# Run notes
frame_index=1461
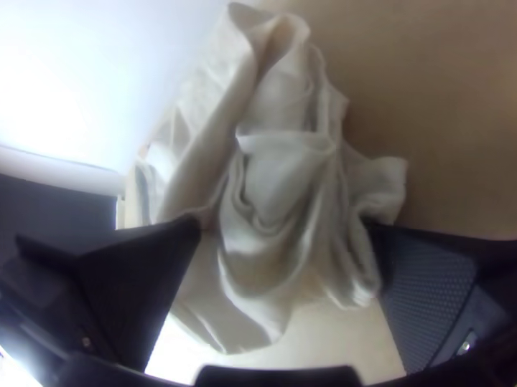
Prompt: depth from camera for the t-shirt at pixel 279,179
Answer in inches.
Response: 3.2

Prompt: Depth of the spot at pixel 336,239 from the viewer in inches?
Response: 3.4

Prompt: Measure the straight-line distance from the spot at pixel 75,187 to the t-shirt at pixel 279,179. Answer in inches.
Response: 69.7

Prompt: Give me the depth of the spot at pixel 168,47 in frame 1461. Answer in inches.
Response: 15.9

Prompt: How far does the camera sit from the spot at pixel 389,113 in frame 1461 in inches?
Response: 4.3

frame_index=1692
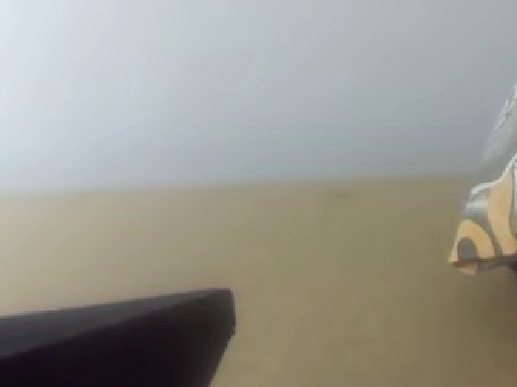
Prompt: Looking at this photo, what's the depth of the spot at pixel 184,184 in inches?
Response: 29.5

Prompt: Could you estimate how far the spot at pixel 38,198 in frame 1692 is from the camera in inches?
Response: 26.3

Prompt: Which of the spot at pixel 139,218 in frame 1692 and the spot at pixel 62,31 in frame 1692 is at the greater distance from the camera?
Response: spot at pixel 62,31 in frame 1692

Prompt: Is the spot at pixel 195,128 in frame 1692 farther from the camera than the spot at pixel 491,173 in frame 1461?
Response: yes

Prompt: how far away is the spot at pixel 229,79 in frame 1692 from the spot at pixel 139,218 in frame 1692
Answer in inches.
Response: 9.0

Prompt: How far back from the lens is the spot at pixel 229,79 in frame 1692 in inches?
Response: 26.7

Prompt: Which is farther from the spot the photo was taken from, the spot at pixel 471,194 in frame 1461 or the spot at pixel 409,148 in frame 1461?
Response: spot at pixel 409,148 in frame 1461

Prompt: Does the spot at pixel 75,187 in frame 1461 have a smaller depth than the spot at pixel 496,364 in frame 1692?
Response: no

